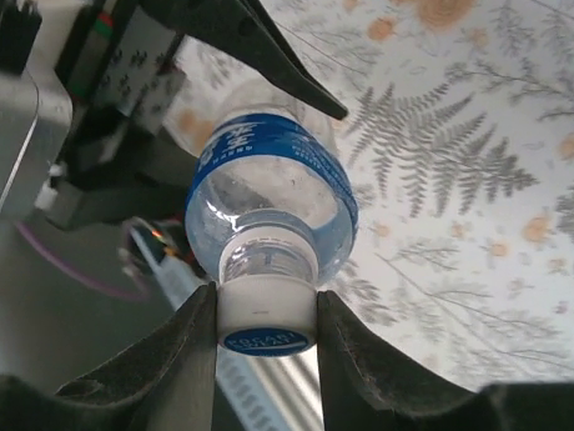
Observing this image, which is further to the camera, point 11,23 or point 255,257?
point 255,257

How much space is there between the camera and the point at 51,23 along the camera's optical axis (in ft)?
0.50

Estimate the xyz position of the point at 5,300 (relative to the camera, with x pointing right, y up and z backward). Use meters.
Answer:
(-0.434, -0.131, -0.736)

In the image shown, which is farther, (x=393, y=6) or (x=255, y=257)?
(x=393, y=6)

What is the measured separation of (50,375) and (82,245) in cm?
18.1

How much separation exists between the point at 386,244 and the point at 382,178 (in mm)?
54

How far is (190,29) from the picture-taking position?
0.17 m

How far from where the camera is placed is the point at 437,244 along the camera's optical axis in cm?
37.0

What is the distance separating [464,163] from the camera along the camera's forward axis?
368 millimetres

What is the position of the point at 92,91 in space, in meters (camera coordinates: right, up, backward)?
(-0.067, 0.043, -0.170)

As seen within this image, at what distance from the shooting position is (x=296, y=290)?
136 millimetres

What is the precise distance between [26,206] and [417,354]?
0.31 m

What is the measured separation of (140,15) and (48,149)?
0.06 m

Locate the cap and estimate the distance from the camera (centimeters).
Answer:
[266, 311], 13.1 centimeters

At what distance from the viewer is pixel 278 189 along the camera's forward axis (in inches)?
6.48

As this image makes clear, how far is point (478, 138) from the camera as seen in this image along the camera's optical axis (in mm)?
364

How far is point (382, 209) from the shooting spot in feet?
1.31

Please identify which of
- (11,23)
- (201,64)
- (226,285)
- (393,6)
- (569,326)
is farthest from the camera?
(201,64)
